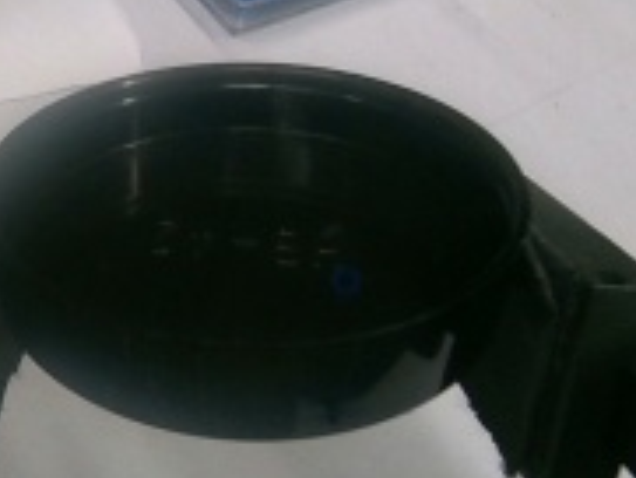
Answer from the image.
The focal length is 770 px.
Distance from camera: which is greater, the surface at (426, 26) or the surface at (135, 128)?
The surface at (426, 26) is deeper.
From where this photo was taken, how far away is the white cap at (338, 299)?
I can't spot any white cap.
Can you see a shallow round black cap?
Yep
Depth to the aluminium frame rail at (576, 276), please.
I don't see the aluminium frame rail anywhere in the frame.
